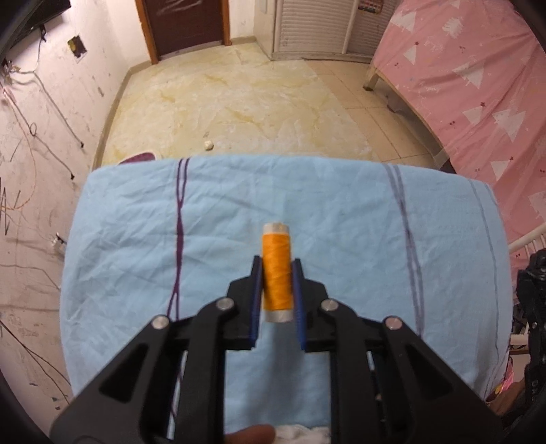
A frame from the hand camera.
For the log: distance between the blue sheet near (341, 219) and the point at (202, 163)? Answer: 13 cm.
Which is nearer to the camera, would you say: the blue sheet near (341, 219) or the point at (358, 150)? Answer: The blue sheet near (341, 219).
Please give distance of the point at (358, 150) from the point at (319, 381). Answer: 128 cm.
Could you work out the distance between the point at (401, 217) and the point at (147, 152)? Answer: 137 cm.
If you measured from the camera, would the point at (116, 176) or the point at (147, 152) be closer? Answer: The point at (116, 176).
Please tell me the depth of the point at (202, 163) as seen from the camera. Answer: 18 cm.
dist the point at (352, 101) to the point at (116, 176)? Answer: 166 cm.
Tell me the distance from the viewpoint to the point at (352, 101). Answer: 139 cm.
